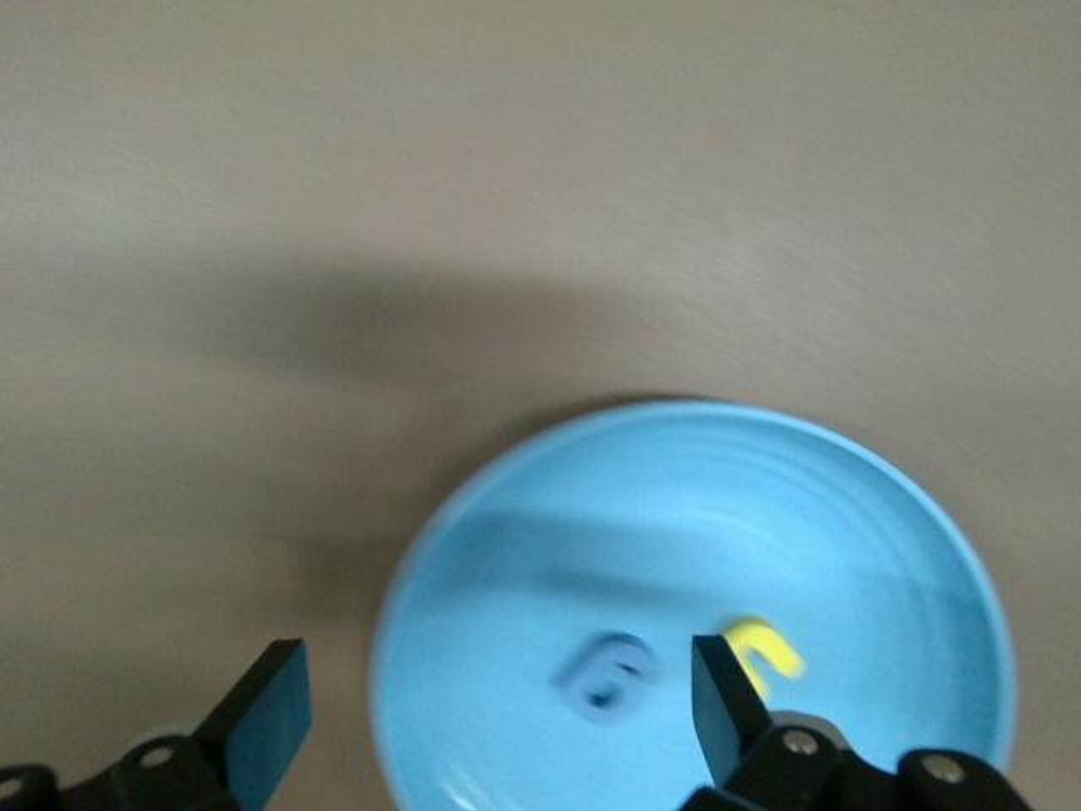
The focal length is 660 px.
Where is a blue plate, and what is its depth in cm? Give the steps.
Position in the image: (676, 421)
Edge pixels: (375, 641), (984, 566)
Apparent size = sqrt((984 - 375)^2 + (641 - 566)^2) = 614 px
Actual size: about 18.3 cm
Depth = focal length * actual size / apparent size = 660 * 18.3 / 614 = 19.7 cm
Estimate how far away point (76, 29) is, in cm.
20.4
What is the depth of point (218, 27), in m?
0.20
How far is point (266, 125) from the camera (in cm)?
20.6
